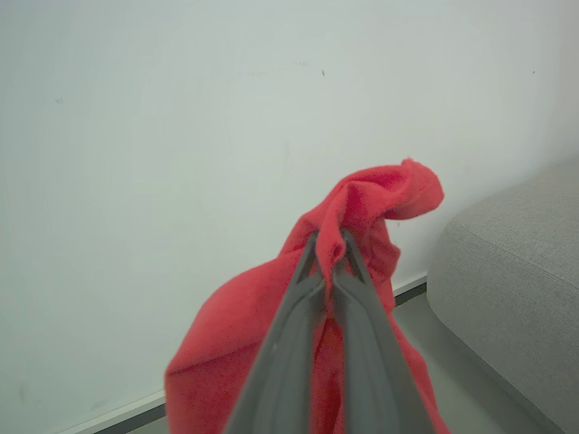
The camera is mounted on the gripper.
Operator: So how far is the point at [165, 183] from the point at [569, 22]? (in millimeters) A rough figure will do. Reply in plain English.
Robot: ~968mm
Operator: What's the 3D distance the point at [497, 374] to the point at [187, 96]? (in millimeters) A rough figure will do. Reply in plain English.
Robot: About 670mm, straight-line.
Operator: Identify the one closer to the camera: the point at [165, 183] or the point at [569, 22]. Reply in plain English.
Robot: The point at [165, 183] is in front.
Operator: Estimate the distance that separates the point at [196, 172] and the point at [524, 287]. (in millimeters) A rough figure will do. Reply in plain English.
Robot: The distance is about 532mm.
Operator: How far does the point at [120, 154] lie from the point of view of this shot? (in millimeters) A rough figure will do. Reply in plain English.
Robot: I'd say 441mm.
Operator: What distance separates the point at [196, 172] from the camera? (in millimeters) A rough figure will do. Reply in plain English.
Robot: Its depth is about 482mm.
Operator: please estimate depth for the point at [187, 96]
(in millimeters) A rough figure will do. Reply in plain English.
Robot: Looks like 439mm.
